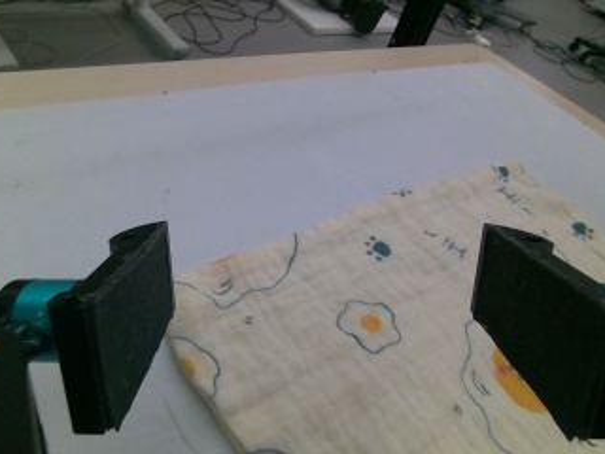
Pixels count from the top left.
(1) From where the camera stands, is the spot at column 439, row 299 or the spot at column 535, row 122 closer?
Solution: spot at column 439, row 299
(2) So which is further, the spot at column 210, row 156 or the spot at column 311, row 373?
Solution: spot at column 210, row 156
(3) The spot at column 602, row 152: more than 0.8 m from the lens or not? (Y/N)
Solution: N
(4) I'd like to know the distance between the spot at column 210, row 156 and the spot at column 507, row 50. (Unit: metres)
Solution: 3.015
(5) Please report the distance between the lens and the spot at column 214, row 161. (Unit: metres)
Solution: 0.243
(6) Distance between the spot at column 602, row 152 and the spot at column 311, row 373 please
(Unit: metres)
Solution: 0.383
